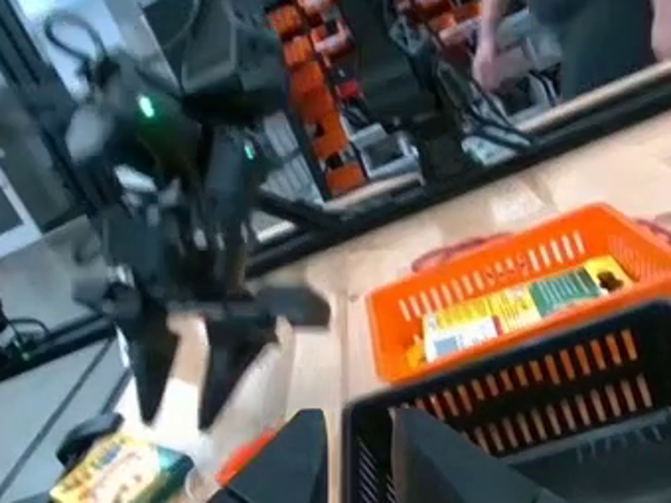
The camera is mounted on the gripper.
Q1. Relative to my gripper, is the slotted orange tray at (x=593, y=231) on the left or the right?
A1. For the slotted orange tray at (x=593, y=231), it's right.

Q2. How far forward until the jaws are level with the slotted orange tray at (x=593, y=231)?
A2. 28.0 centimeters.

